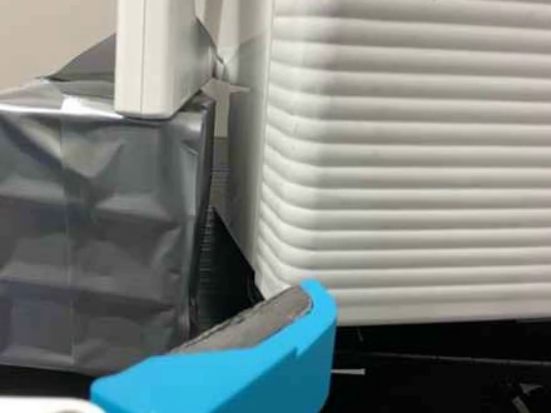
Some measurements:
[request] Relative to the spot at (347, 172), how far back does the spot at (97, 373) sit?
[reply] Close to 4.0cm.
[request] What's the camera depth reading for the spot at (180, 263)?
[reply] About 21.2cm from the camera.
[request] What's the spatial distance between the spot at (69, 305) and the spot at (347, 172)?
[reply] I get 12.4cm.
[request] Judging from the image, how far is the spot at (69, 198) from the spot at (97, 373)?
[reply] Estimated: 8.0cm.
